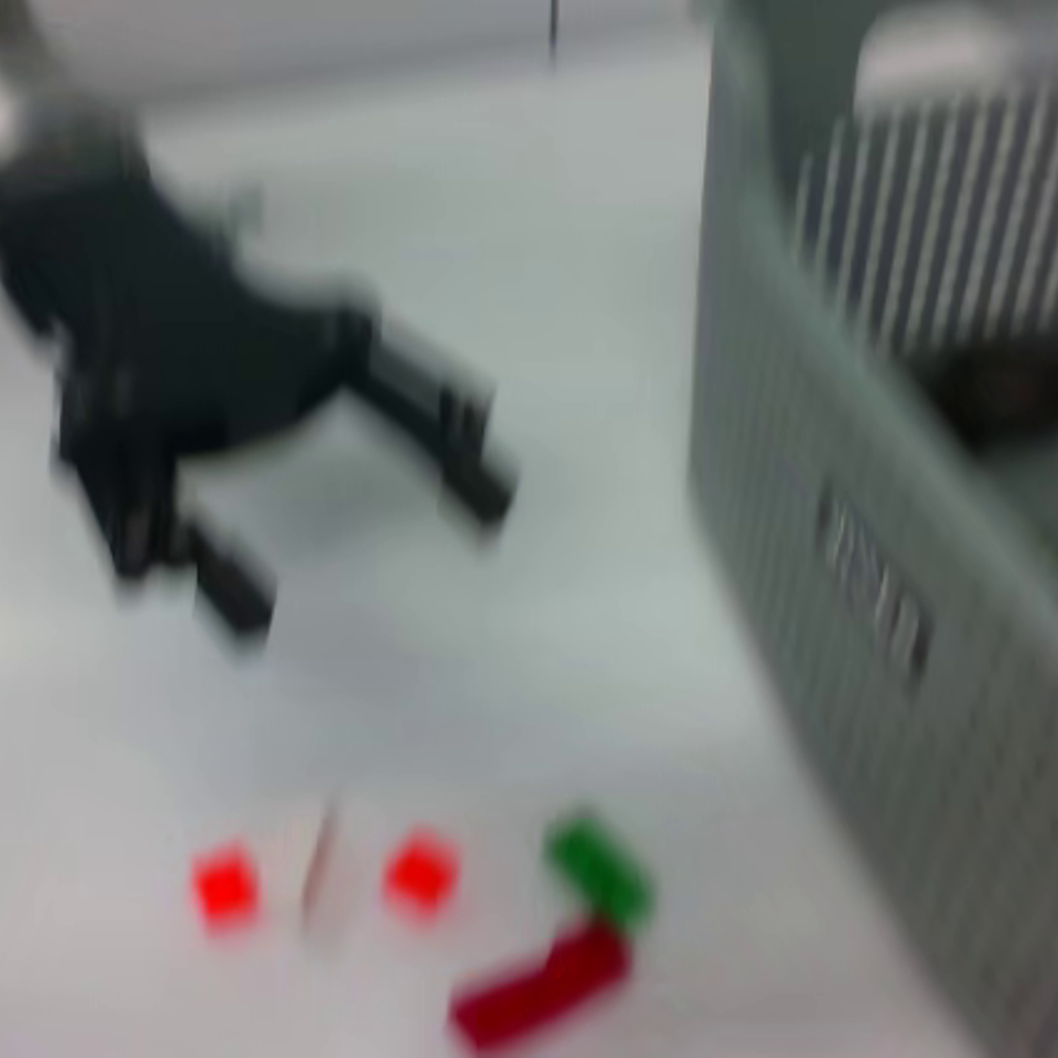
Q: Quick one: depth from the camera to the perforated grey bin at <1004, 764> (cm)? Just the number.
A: 31.8
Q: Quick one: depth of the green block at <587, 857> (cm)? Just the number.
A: 40.1
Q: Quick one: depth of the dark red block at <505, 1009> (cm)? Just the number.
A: 37.3
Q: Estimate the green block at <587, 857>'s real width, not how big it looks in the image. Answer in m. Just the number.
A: 0.017
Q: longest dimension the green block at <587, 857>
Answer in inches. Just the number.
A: 1.4
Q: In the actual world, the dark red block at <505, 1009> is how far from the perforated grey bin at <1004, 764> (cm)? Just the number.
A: 13.5
